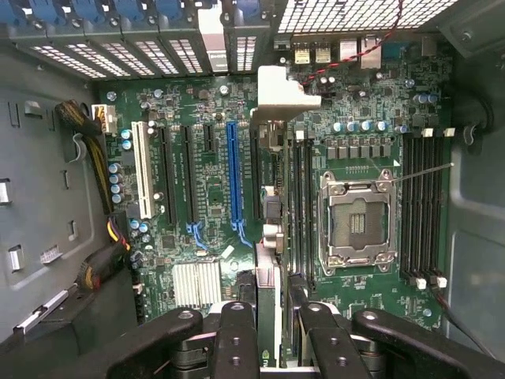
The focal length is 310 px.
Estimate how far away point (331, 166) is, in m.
0.291
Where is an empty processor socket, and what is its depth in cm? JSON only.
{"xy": [355, 222], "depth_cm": 29.8}
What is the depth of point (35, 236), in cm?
19.1
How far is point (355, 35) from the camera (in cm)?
24.7
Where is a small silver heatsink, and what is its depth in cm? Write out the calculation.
Location: (196, 283)
Edge pixels: (174, 286), (220, 281)
Span in pixels = √((220 - 174)² + (286 - 281)²) = 46 px
Real span ≈ 4.4 cm
Distance from the camera = focal length × real span / span in pixels = 310 × 4.4 / 46 = 29.7 cm
